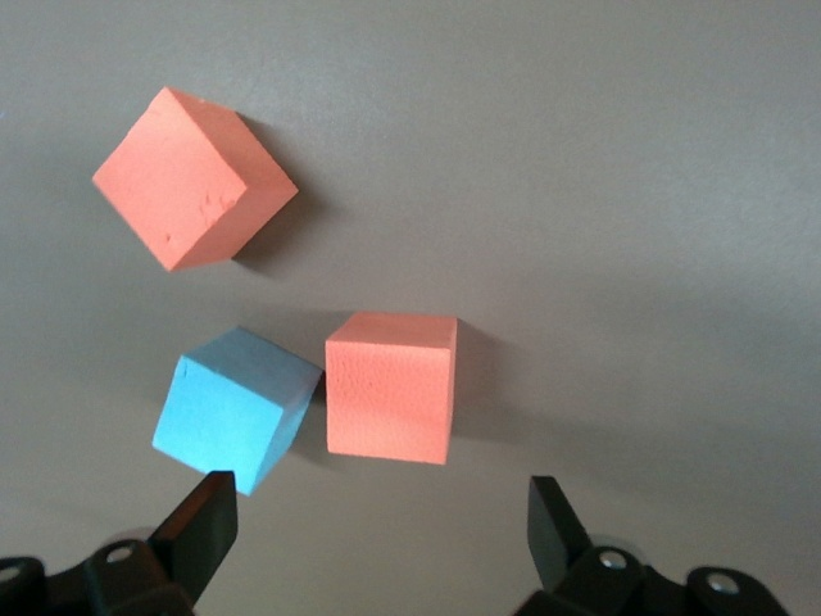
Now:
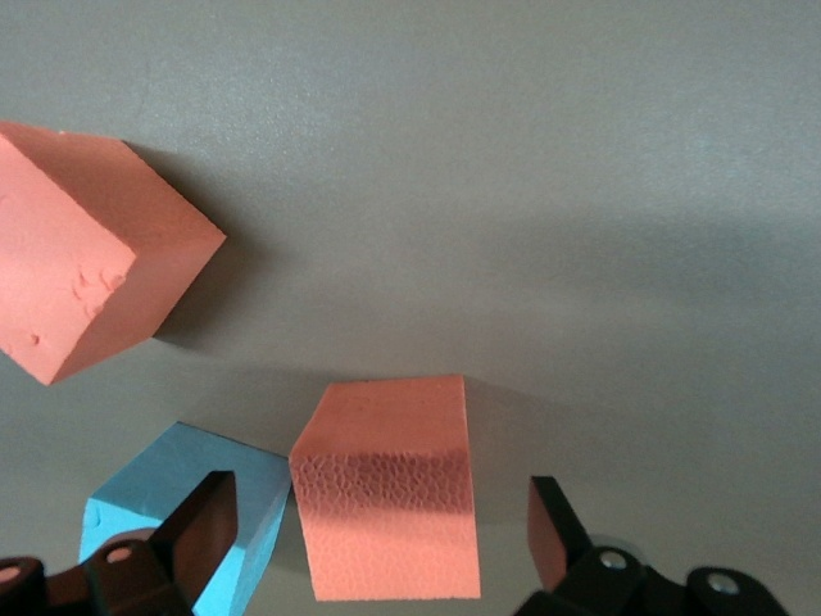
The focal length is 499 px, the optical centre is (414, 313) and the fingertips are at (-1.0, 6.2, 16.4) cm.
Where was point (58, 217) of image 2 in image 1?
[200, 156]
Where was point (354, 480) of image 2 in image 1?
[368, 364]
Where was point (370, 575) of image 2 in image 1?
[368, 437]
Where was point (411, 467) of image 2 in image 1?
[409, 361]
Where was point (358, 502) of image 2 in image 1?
[368, 381]
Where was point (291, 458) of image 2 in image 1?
[327, 345]
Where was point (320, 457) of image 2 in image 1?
[347, 345]
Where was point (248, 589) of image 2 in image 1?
[276, 452]
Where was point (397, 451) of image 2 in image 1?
[401, 349]
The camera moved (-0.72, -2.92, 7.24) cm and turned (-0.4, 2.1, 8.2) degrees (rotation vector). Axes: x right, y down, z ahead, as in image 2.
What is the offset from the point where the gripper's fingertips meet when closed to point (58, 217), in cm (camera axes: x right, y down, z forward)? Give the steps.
Match in image 1: (200, 156)
Lens distortion: small
With the camera's turn undone = (200, 156) rotated by (0.4, -2.1, -8.2) degrees = (157, 184)
Parallax in x = 157 − 58 = 99 px
Pixels from centre = 157 − 414 = -257 px
Depth = (focal length × move right − pixels from centre × move ahead) ÷ parallax = (499 × (-0.72) − (-257) × 7.24) ÷ 99 = (-359.28 − (-1860.68)) ÷ 99 = 1501.4 ÷ 99 = 15.2 cm
Right of the camera ≈ -11.0 cm
Down from the camera ≈ -3.0 cm
Offset = (right, down, depth) − fingertips = (-11.0, -3.0, 15.2) − (-1.0, 6.2, 16.4) = (-10.0, -9.2, -1.2) cm
Between the fingers? no
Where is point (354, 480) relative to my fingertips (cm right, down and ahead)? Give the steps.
Match in image 1: (368, 364)
Lens distortion: small
With the camera's turn undone = (368, 364) rotated by (0.4, -2.1, -8.2) degrees = (357, 368)
Parallax in y = 368 − 480 = -112 px
Pixels from centre = 368 − 313 = 55 px
Depth = (focal length × move down − pixels from centre × move ahead) ÷ parallax = (499 × (-2.92) − 55 × 7.24) ÷ (-112) = (-1457.08 − 398.2) ÷ (-112) = -1855.28 ÷ (-112) = 16.6 cm
Right of the camera = (x − centre x) × depth ÷ focal length = (354 − 414) × 16.6 ÷ 499 = -2.0 cm
Down from the camera = (y − centre y) × depth ÷ focal length = (480 − 313) × 16.6 ÷ 499 = 5.6 cm
Offset = (right, down, depth) − fingertips = (-2.0, 5.6, 16.6) − (-1.0, 6.2, 16.4) = (-1.0, -0.6, 0.2) cm
Between the fingers? yes
